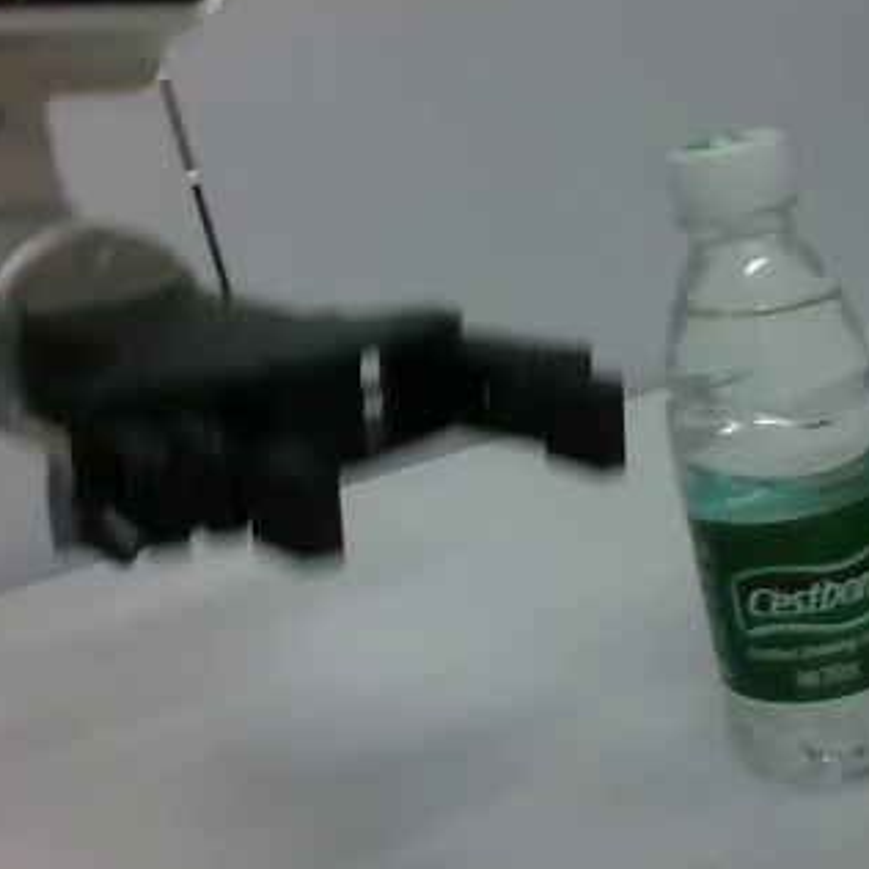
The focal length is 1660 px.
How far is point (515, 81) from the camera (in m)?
0.841
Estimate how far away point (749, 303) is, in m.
0.431
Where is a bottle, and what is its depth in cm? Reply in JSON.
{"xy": [774, 389], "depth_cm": 43.0}
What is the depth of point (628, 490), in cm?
74.6
